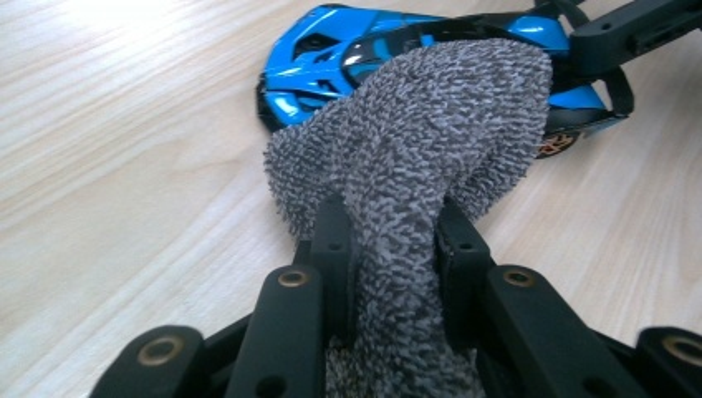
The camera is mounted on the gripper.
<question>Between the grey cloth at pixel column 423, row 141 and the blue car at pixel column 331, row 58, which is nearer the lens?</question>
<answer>grey cloth</answer>
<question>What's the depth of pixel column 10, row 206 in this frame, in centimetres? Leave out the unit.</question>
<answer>12.1</answer>
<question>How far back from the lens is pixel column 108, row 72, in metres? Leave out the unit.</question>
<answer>0.148</answer>
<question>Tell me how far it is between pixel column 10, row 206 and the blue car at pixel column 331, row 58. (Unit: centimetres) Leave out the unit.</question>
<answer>12.4</answer>
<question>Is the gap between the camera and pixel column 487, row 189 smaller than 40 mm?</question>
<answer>No</answer>
